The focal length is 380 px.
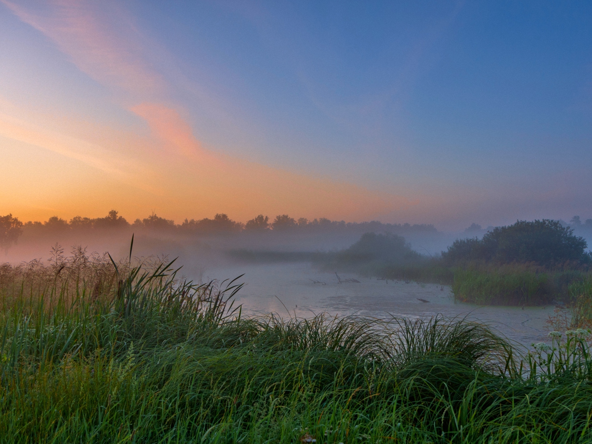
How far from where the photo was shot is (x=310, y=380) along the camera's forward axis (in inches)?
94.1

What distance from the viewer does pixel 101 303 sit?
384cm

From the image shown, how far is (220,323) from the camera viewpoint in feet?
14.5

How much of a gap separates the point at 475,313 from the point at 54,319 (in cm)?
827

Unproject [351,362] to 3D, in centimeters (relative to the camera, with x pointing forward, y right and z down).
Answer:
(286, 42, 107)

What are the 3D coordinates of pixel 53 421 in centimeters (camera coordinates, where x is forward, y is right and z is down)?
(175, -115, 94)

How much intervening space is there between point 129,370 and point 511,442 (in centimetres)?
218

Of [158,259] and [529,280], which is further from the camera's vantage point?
[529,280]

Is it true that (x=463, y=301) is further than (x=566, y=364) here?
Yes

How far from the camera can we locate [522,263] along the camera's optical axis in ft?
42.3

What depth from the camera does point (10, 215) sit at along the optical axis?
31.8 meters

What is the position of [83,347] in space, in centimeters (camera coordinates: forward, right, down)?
(308, -176, 104)

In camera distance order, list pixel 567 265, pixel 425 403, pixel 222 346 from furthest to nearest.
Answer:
pixel 567 265, pixel 222 346, pixel 425 403

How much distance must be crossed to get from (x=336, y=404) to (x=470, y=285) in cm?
937

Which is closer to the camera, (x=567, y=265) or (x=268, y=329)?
(x=268, y=329)

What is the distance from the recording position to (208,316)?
4224mm

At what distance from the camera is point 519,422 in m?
2.08

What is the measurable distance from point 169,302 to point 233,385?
215cm

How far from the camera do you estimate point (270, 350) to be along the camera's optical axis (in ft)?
9.46

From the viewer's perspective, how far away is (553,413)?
2075 mm

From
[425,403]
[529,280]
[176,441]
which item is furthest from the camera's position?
[529,280]

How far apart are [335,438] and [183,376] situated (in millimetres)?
1134

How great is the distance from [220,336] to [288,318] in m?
3.47
